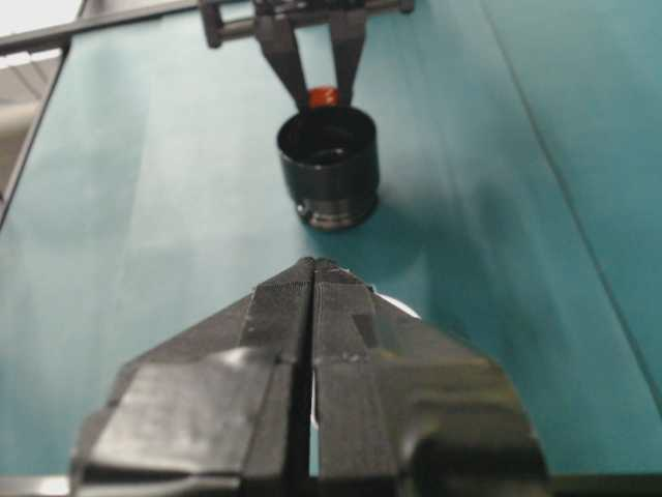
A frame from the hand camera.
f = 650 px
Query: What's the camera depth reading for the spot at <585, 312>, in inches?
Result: 15.9
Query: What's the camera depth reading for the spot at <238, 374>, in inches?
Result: 2.5
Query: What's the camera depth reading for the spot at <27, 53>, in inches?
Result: 31.4
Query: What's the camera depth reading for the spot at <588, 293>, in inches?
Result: 16.3
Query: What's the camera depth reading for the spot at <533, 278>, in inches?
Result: 16.8
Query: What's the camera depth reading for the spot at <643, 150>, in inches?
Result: 19.2
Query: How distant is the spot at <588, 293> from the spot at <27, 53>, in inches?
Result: 28.8
